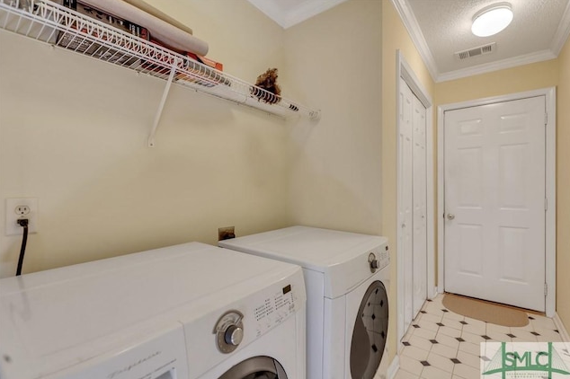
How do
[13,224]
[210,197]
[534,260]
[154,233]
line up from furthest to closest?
[534,260] > [210,197] > [154,233] > [13,224]

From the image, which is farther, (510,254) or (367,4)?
(510,254)

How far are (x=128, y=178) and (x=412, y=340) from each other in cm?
234

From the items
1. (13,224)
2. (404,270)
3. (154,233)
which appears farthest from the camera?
(404,270)

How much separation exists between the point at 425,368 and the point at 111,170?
2257 mm

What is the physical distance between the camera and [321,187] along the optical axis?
6.12 feet

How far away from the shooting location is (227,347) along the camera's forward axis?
0.63 metres

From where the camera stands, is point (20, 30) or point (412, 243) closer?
point (20, 30)

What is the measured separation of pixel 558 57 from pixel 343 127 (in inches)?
93.9

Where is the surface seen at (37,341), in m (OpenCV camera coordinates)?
(-0.48, 0.29, 0.50)

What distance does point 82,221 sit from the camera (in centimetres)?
103

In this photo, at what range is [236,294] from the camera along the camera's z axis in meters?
0.70

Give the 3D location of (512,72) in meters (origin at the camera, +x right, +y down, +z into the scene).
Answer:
(2.33, -1.20, 2.65)

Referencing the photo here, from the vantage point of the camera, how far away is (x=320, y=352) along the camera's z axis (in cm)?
99

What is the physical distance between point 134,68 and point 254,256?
961 millimetres

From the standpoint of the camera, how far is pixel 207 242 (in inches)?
58.5

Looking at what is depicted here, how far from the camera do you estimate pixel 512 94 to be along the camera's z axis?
8.66 ft

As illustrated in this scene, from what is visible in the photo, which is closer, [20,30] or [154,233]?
[20,30]

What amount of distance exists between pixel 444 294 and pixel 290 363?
2.90 meters

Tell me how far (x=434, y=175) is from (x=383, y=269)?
2.12 metres

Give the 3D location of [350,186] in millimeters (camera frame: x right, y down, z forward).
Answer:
(434, -21, 1726)

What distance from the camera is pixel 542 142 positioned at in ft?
8.18

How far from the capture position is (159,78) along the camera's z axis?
4.10ft
